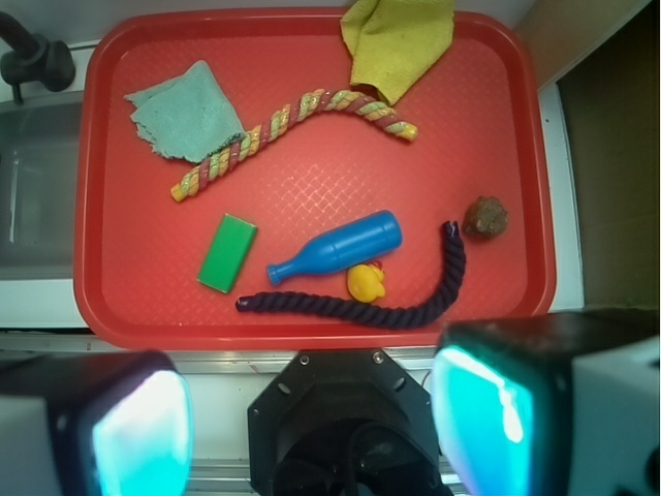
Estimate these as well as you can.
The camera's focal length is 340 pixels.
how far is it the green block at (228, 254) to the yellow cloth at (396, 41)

9.4 inches

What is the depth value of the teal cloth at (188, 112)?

11.8 inches

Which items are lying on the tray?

two cloths, two ropes, a bottle, a block, a duck, a brown lump

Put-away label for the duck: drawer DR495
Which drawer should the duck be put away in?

The duck should go in drawer DR495.

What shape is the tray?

The tray is a rectangle with rounded corners.

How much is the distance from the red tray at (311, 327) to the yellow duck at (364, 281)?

2.3 inches

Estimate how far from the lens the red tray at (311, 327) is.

11.3 inches

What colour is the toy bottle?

The toy bottle is blue.

